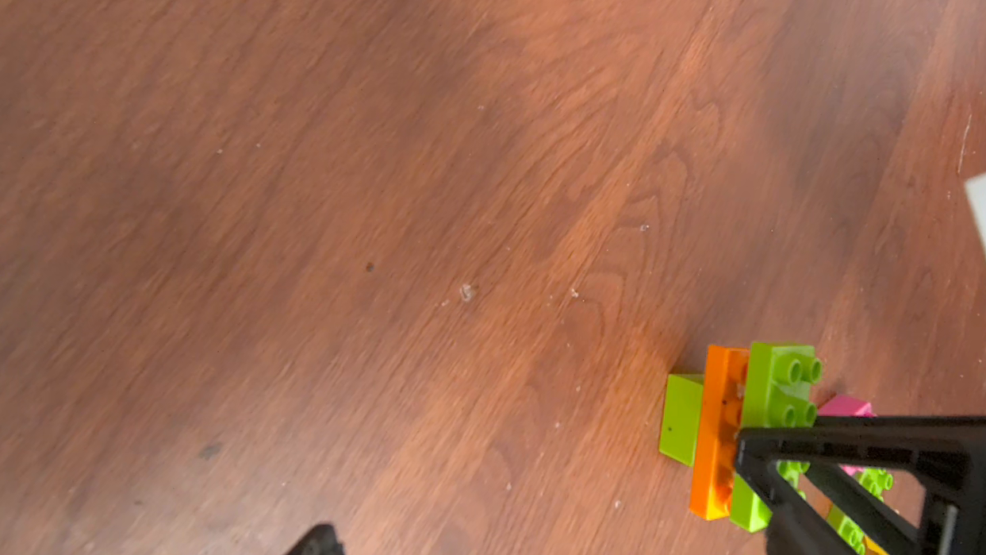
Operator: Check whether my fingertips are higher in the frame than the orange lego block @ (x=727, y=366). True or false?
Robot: false
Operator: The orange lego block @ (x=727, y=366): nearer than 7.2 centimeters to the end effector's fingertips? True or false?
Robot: false
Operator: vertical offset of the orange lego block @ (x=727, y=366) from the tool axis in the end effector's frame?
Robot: 5.4 centimeters down
